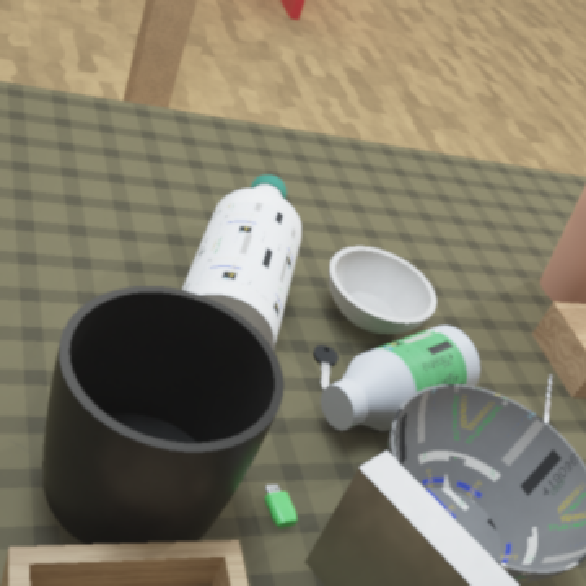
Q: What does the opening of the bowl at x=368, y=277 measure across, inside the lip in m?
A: 0.079
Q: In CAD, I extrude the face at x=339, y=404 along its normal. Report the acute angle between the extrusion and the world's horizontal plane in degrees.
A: 0
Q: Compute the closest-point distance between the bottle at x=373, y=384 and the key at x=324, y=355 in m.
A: 0.014
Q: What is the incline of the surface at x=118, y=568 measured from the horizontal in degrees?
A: 89
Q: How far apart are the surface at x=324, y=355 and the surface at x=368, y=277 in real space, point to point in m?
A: 0.102
